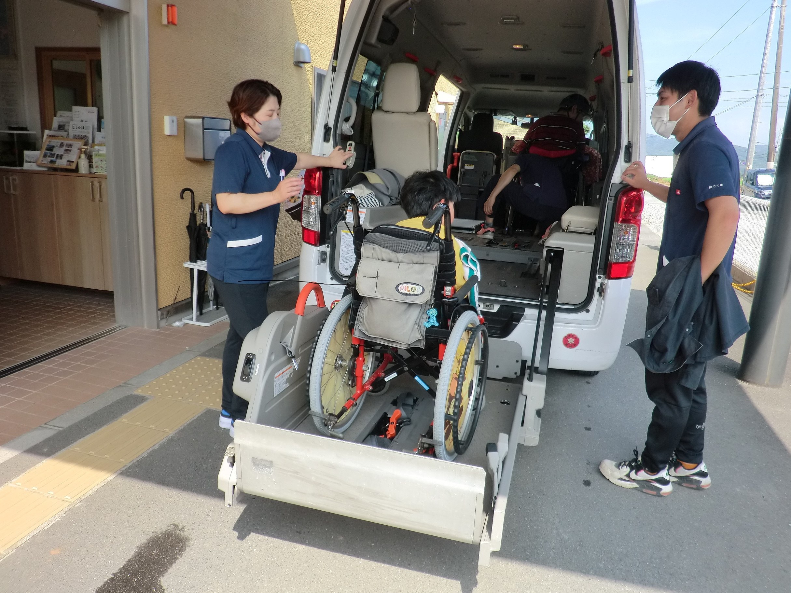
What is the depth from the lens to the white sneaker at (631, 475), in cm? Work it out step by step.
Edges: (599, 467), (672, 486)
Real size across the line of sight ≈ 32.1 cm
Apparent size = √((672 − 599)² + (486 − 467)²) = 75 px
Focal length ≈ 590 px
Distance = focal length × real size / apparent size = 590 × 32.1 / 75 = 252.5 cm
